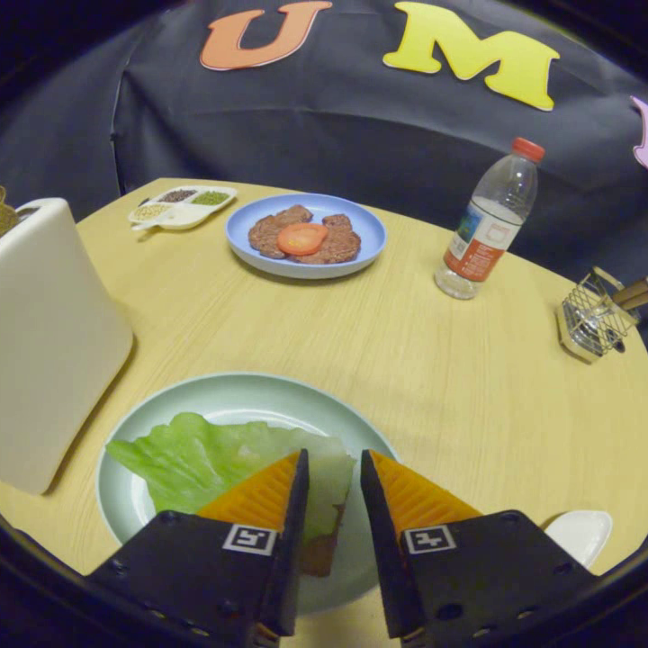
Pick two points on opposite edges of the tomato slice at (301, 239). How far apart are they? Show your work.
True size ≈ 5.8 cm
Edges: (276, 242), (325, 237)
Apparent size = √((325 - 276)² + (242 - 237)²) = 49 px
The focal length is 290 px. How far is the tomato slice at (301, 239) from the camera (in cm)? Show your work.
Distance from the camera = focal length × true size / apparent size = 290 × 5.8 / 49 = 34.3 cm
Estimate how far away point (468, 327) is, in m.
0.307
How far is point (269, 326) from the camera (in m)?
0.259
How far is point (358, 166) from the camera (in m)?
0.517
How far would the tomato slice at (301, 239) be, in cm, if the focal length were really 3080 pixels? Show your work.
Distance from the camera = focal length × true size / apparent size = 3080 × 5.8 / 49 = 364.6 cm
